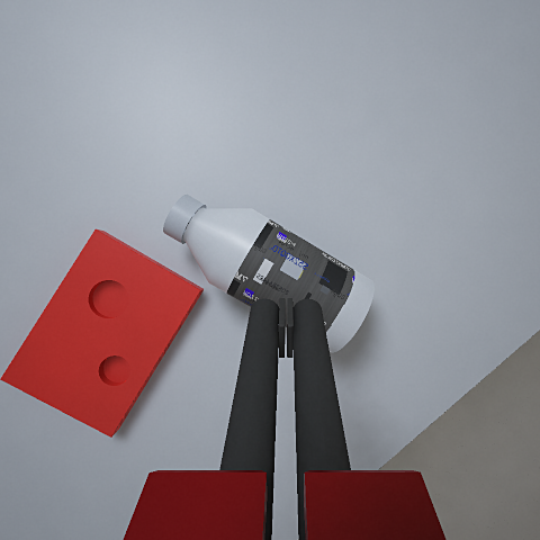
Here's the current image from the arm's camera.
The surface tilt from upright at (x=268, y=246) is 69 degrees.
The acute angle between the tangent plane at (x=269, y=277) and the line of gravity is 80 degrees.
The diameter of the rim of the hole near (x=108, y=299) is 3 cm.
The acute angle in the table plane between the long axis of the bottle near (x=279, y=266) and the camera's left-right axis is 30 degrees.
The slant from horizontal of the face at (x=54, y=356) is 0 degrees.
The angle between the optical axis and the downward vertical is 2 degrees.
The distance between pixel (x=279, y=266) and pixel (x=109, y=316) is 13 cm.
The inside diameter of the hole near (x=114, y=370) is 2 cm.
